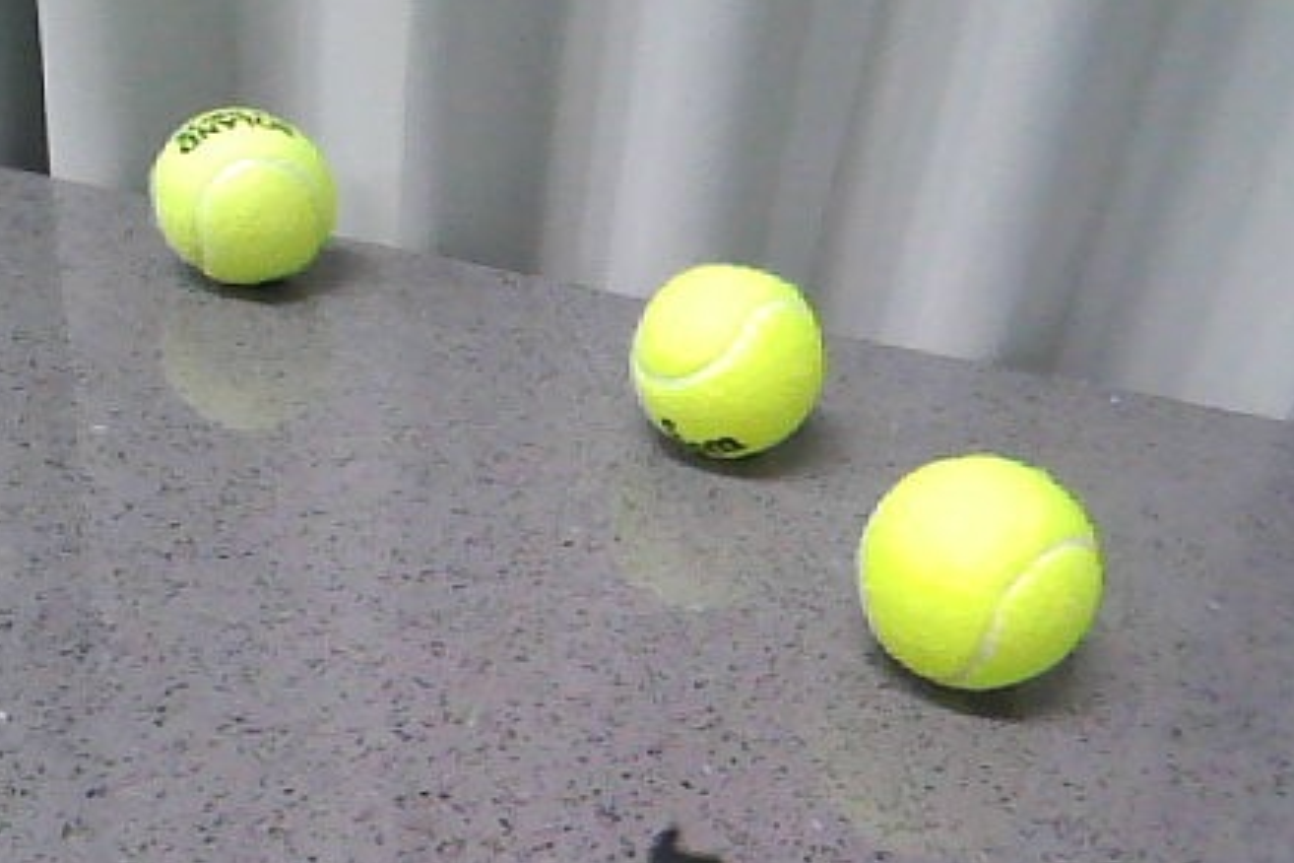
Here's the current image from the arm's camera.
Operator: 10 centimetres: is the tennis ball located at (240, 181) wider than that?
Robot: No
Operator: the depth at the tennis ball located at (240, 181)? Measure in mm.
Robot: 543 millimetres
